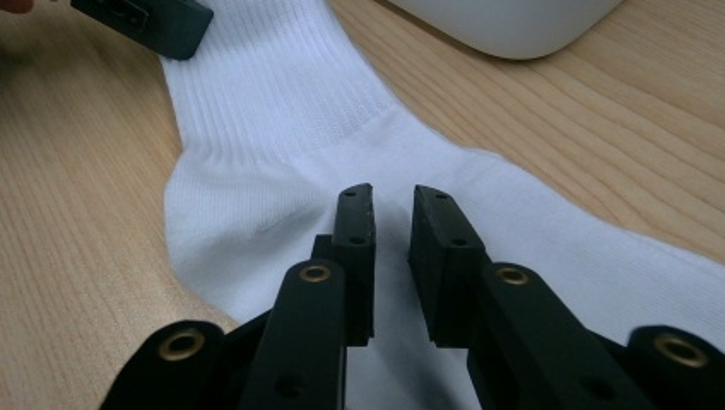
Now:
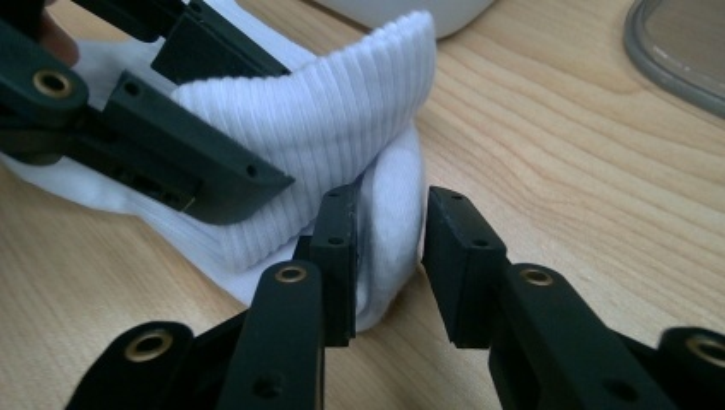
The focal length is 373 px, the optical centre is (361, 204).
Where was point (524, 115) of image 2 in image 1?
[628, 151]
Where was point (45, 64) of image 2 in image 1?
moved
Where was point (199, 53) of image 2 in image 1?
moved
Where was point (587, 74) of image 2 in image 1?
[703, 110]
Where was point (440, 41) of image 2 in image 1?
[532, 61]
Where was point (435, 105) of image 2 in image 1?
[526, 130]
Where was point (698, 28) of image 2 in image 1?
out of view
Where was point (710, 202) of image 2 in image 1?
out of view
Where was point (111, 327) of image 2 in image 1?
hidden
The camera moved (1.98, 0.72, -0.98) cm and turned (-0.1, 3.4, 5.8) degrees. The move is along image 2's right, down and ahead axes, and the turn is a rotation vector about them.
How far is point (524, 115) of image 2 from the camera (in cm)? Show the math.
Match in image 1: (628, 151)
Lens distortion: small
Without the rotation = (628, 151) rotated by (0.1, -3.4, -5.8) degrees = (590, 128)
Disparity in x = 590 - 524 = 66 px
Pixels from centre = 590 - 361 = 229 px
Depth = (focal length * move right - pixels from centre * move ahead) / disparity = (373 * 1.98 - 229 * (-0.98)) / 66 = (738.54 - (-224.42)) / 66 = 962.96 / 66 = 14.6 cm
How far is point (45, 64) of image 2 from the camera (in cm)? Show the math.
Match in image 1: it moved, so can't triangulate
Estimated depth ~ 7.1 cm
